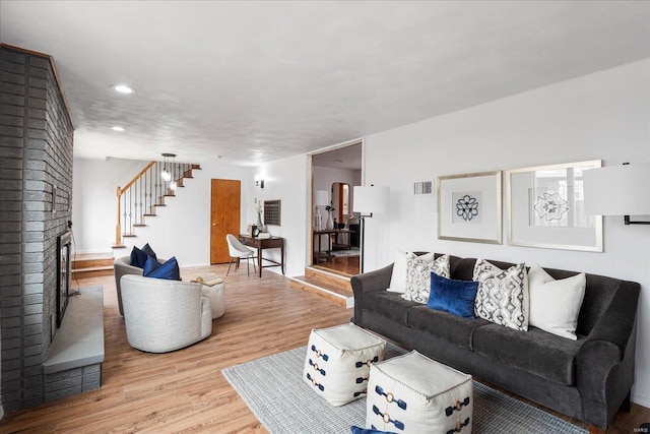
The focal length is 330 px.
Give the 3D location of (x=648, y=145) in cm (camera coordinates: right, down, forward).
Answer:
(235, -52, 240)

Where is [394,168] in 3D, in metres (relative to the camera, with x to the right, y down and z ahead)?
(0.93, -0.65, 4.43)

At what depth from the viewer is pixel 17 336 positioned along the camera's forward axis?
7.37 feet

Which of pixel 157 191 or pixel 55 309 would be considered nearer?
pixel 55 309

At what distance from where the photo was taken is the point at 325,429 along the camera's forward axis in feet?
6.88

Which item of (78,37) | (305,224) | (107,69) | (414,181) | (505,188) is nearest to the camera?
(78,37)

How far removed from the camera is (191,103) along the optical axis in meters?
3.39

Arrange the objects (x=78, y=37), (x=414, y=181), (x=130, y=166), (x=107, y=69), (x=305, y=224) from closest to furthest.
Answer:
(x=78, y=37) < (x=107, y=69) < (x=414, y=181) < (x=305, y=224) < (x=130, y=166)

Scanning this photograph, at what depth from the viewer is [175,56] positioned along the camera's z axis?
2.38 metres

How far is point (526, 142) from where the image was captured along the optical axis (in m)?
3.07

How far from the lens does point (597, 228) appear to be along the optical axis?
2615 mm

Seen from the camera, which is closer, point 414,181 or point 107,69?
point 107,69

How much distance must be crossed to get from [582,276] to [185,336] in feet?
11.3

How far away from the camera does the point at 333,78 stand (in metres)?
2.76

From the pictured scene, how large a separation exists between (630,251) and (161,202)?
799 centimetres

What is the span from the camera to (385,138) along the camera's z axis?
4.57 m

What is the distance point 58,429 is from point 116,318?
2251mm

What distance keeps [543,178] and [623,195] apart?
0.86 m

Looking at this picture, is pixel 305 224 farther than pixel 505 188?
Yes

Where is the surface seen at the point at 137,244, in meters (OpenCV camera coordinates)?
(-4.11, 0.60, 7.25)

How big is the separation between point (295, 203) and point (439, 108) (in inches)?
148

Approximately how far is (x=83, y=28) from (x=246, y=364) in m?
2.75

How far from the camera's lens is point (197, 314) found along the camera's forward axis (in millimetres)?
3311
